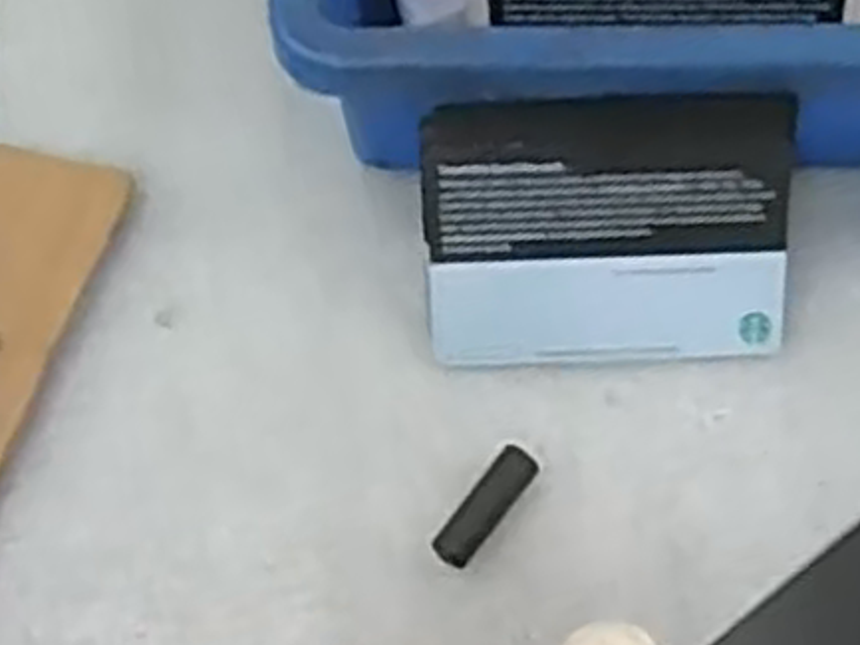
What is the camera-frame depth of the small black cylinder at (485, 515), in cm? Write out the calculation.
Opposite edges: (527, 451), (441, 563)
Real size across the line of sight ≈ 3.2 cm
Apparent size = sqrt((527 - 441)^2 + (563 - 451)^2) = 141 px
Focal length ≈ 1410 px
Distance = focal length * real size / apparent size = 1410 * 3.2 / 141 = 32.0 cm
